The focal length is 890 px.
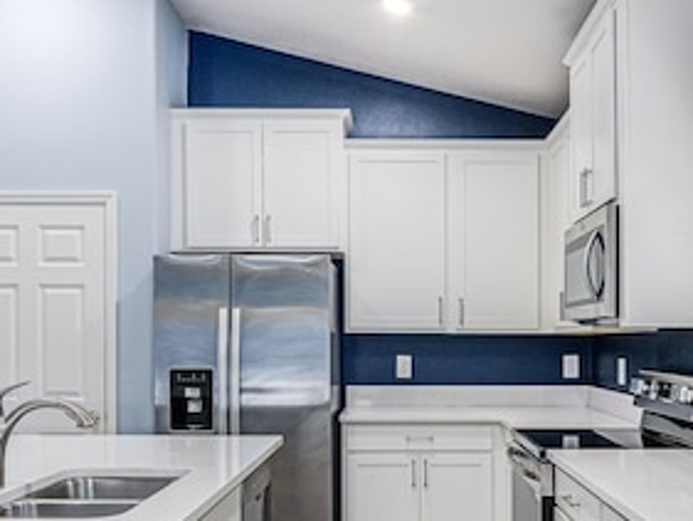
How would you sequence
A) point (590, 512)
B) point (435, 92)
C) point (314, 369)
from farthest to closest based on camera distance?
point (435, 92), point (314, 369), point (590, 512)

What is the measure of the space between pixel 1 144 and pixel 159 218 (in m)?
0.85

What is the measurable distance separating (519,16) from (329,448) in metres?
2.25

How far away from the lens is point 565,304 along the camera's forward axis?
3.76m

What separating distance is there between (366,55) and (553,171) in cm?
122

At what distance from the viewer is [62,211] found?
4.75 m

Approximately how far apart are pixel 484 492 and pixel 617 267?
6.35 feet

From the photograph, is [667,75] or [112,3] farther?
[112,3]

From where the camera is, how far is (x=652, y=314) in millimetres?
2977

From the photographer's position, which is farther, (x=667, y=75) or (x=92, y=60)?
(x=92, y=60)

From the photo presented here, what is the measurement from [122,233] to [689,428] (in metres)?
2.98

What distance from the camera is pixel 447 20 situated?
14.1 ft

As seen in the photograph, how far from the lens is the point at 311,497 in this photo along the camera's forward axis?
14.7 feet

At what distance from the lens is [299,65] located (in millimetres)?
5407

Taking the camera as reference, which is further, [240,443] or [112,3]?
[112,3]

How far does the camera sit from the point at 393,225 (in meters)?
4.98

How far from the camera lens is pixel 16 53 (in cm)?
483

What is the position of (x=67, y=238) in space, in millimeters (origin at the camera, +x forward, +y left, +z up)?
(4732, 1417, 99)

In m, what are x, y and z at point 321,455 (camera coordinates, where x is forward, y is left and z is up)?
(4.50, 0.12, -1.00)

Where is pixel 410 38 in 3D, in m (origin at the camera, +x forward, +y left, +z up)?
(4.64, -0.34, 1.11)

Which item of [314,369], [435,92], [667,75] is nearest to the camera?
[667,75]

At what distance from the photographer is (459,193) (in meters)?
4.98

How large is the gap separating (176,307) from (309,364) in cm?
73
